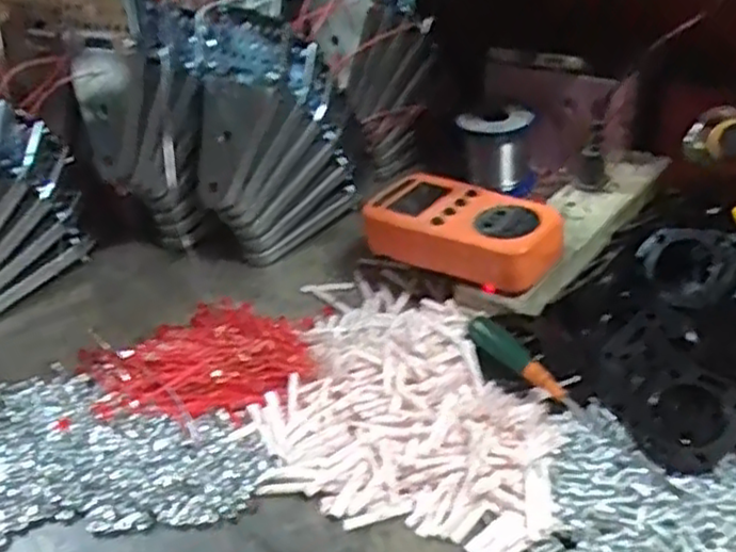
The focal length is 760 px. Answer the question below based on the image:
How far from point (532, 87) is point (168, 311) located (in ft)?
1.10

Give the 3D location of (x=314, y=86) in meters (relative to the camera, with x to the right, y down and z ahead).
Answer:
(-0.036, -0.125, 0.502)

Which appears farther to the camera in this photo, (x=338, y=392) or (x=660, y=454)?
(x=338, y=392)

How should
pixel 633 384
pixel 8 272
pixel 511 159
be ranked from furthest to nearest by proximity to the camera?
pixel 511 159
pixel 8 272
pixel 633 384

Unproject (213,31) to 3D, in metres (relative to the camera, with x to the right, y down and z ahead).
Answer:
(-0.096, -0.152, 0.472)

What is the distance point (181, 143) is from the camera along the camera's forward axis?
1.738ft

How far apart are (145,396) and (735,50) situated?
0.46 meters

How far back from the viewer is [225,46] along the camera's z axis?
0.48 meters

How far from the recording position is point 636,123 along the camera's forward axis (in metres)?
0.58

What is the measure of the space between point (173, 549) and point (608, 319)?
26.7 centimetres

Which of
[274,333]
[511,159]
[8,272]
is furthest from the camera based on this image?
[511,159]

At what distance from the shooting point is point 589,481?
1.209ft

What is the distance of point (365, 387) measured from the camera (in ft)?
1.40

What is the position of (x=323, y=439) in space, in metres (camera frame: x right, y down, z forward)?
(-0.024, 0.090, 0.417)

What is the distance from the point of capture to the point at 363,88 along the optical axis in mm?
555

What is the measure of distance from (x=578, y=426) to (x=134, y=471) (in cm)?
24.4

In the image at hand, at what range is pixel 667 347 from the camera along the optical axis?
410 millimetres

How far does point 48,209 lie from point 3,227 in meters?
0.05

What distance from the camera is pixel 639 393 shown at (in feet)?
1.29

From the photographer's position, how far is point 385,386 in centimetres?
42.3

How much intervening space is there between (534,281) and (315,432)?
0.525 ft

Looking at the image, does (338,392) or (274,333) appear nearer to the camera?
(338,392)

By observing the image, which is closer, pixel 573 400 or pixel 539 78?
pixel 573 400
